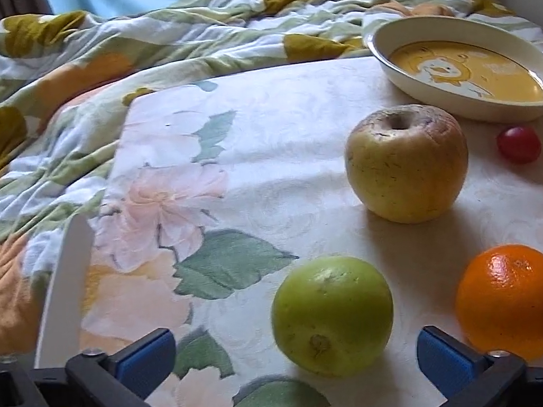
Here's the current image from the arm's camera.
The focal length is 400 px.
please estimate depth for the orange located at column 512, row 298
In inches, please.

5.7 inches, roughly.

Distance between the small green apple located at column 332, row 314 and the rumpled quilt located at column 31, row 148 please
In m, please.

I'd say 0.803 meters.

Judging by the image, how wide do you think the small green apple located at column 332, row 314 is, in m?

0.050 meters or so.

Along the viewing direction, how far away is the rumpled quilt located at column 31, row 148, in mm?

Around 671 millimeters.

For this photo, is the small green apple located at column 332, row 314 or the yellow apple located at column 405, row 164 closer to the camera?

The small green apple is nearer.

